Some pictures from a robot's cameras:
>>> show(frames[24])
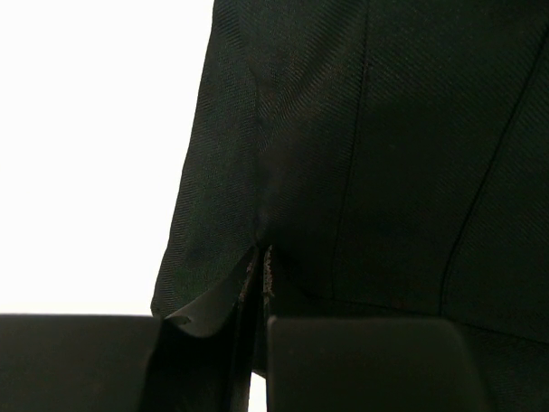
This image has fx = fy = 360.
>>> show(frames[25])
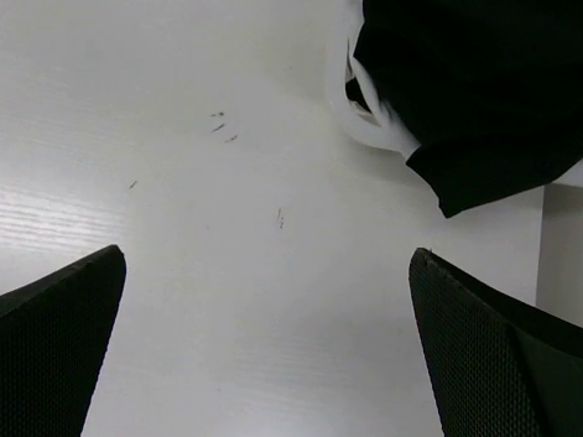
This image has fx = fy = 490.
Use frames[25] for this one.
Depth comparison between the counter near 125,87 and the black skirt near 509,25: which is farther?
counter
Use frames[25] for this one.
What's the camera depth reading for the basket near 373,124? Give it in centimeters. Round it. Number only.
30
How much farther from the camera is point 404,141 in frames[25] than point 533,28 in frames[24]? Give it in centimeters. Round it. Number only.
20
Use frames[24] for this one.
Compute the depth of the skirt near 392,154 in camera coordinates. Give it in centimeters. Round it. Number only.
12
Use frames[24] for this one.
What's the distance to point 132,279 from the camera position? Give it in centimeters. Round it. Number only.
18
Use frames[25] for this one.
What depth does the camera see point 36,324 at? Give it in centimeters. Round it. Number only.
10
